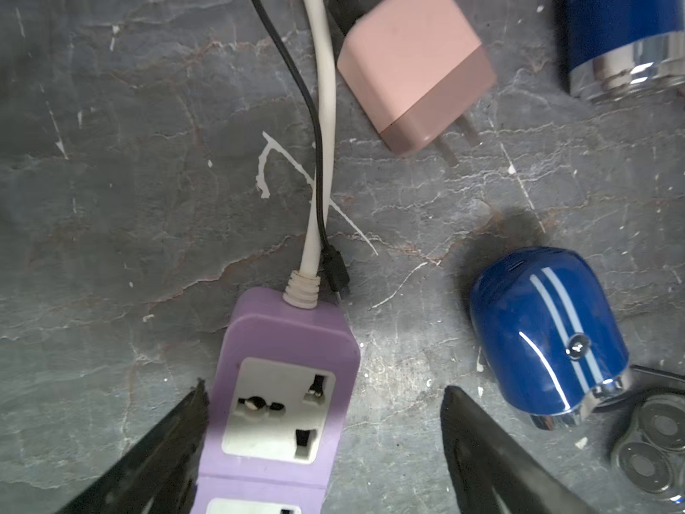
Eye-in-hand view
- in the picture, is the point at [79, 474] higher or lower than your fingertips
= lower
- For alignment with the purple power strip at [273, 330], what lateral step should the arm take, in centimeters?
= 1.7 to the left
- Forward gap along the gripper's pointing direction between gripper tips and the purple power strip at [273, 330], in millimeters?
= 13
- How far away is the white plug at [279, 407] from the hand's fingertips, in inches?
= 0.7
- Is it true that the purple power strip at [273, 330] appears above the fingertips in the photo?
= yes
